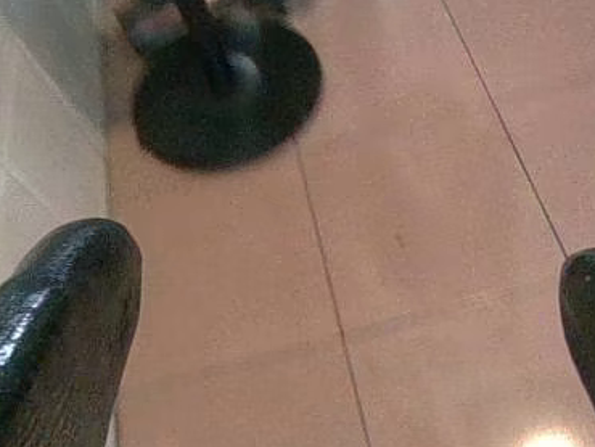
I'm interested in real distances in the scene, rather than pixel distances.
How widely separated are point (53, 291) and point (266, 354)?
0.760 meters

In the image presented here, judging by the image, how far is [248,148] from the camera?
0.938 m

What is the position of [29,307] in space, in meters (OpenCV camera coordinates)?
(-0.029, 0.009, 0.071)

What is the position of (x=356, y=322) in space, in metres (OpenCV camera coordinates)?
(0.073, 0.124, 0.817)

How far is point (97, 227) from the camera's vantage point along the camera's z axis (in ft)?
0.305

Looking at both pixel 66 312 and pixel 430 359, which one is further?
pixel 430 359

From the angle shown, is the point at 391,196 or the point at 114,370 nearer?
the point at 114,370

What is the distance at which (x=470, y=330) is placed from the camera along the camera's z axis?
0.788 m

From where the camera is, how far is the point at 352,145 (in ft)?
3.072

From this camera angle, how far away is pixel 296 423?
30.28 inches

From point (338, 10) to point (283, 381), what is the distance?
62.2 cm

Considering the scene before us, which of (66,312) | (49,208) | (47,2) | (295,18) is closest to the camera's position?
(66,312)

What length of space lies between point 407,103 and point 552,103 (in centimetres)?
20.3

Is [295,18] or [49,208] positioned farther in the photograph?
[295,18]

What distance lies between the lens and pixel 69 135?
2.705 ft

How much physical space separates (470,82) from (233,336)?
1.640 feet

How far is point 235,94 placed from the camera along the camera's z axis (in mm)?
993

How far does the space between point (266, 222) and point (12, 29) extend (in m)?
0.389

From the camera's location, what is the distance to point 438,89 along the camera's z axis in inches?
37.71

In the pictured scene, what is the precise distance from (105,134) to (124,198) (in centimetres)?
11.5

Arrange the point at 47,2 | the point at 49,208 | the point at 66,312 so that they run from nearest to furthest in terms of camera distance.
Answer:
1. the point at 66,312
2. the point at 49,208
3. the point at 47,2

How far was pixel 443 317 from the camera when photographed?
80.1cm

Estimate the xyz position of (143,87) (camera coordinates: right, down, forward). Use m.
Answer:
(-0.244, -0.216, 1.043)
